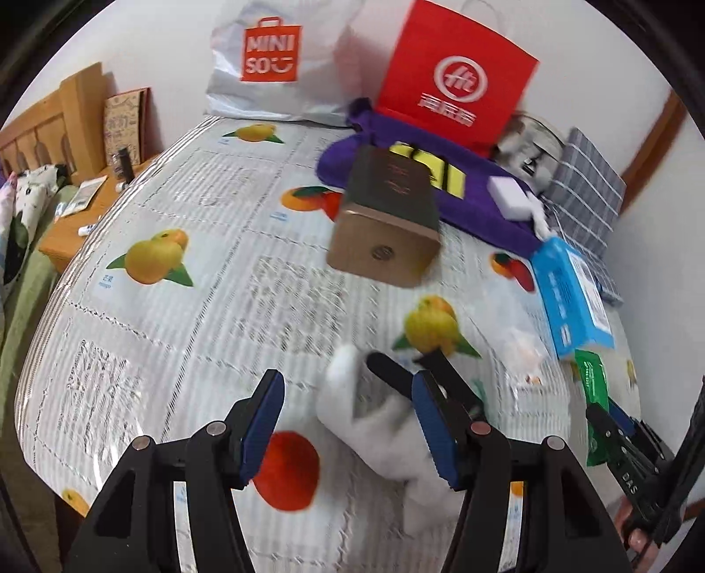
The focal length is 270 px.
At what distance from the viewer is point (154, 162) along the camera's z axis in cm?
24.7

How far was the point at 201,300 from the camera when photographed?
0.179 m

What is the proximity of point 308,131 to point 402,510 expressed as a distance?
17.96 inches

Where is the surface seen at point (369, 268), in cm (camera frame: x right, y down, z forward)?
(1.8, -3.1, 21.9)

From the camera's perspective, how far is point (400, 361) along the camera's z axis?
0.196 meters

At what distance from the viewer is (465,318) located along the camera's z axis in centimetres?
23.6

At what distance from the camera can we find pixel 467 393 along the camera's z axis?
0.183m

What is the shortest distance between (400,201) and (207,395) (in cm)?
19.4

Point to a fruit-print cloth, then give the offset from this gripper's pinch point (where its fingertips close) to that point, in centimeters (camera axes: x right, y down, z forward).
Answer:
[185,247], offset (-13.9, -8.5, 6.8)

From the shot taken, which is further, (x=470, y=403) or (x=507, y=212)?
(x=507, y=212)

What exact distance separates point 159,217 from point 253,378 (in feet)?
0.609

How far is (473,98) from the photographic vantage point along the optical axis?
31.2cm

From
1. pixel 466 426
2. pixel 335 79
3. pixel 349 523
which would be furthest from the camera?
pixel 335 79

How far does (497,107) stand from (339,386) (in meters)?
0.490

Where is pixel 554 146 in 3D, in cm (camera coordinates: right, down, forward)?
(39.7, -30.9, 33.8)

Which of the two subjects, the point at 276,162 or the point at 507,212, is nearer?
the point at 276,162

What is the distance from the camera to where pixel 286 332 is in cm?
18.6

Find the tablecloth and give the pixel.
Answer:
(185,273)

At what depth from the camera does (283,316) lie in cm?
19.2
